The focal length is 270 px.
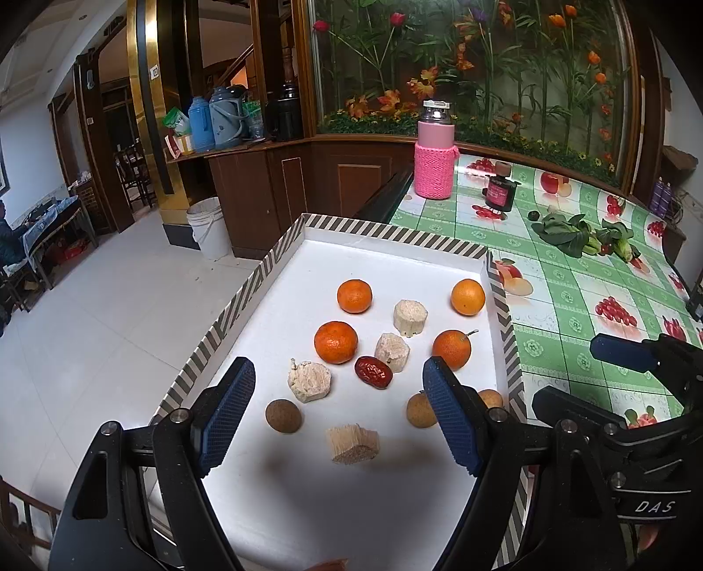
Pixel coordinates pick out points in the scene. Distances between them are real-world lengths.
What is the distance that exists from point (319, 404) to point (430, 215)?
1.165 feet

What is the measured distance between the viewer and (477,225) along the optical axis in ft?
1.27

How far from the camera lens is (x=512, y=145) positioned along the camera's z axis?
973 millimetres

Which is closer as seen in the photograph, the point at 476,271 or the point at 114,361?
the point at 476,271

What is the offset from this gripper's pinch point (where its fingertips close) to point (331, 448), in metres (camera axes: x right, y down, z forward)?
(-0.004, 0.058, 0.007)

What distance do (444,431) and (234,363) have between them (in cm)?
8.7

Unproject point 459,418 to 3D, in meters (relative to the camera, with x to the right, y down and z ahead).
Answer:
(0.039, 0.042, 0.073)

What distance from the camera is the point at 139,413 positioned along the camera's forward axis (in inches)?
34.44

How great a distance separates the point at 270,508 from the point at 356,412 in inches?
3.49

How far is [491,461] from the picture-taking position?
0.05m

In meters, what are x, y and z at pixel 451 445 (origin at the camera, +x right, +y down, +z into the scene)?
(0.038, 0.053, 0.075)

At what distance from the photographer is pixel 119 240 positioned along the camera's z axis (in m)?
2.30

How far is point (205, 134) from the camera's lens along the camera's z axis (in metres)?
1.24

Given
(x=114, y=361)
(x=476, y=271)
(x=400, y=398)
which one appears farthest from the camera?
(x=114, y=361)

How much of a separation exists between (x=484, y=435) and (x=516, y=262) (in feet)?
1.06

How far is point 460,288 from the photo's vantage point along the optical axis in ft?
0.76

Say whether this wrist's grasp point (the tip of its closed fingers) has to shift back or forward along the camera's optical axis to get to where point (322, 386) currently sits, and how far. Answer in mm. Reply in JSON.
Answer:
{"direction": "forward", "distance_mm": 42}

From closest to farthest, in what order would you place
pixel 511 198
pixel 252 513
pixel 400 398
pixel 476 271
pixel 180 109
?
pixel 252 513, pixel 400 398, pixel 476 271, pixel 511 198, pixel 180 109

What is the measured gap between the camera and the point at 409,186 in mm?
523

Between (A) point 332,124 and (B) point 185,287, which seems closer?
(A) point 332,124

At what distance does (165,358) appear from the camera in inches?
44.05

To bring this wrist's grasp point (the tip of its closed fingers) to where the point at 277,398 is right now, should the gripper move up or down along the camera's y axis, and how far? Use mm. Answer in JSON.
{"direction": "down", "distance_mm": 43}

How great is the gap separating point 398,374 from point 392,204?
12.26 inches

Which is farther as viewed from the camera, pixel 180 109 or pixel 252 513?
pixel 180 109

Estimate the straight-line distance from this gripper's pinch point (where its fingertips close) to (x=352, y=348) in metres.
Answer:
0.06

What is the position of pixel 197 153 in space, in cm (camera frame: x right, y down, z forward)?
(-86.4, -82.5, 134.2)

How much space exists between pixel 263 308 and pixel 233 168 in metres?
1.37
